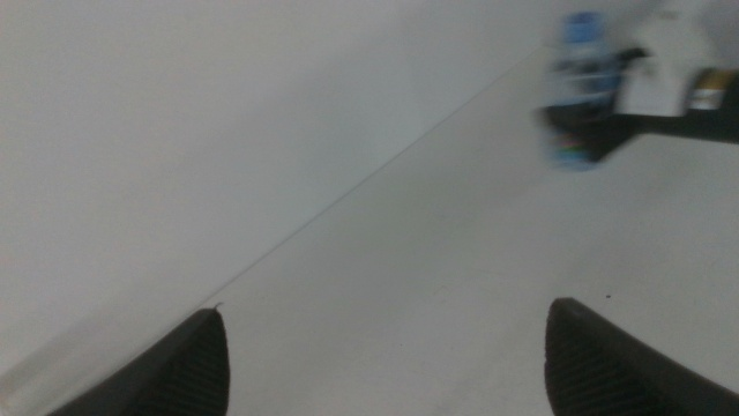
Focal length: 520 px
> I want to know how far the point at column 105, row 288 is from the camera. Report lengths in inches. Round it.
It's 21 in away.
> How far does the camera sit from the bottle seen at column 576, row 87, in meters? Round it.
Roughly 0.48 m from the viewpoint.
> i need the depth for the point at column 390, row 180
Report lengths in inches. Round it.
Somewhere near 27 in.
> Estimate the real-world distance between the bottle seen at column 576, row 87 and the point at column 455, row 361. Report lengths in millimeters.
That's roughly 274 mm.
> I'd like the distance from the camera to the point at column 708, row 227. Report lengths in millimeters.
508 mm from the camera.
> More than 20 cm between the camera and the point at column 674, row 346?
yes
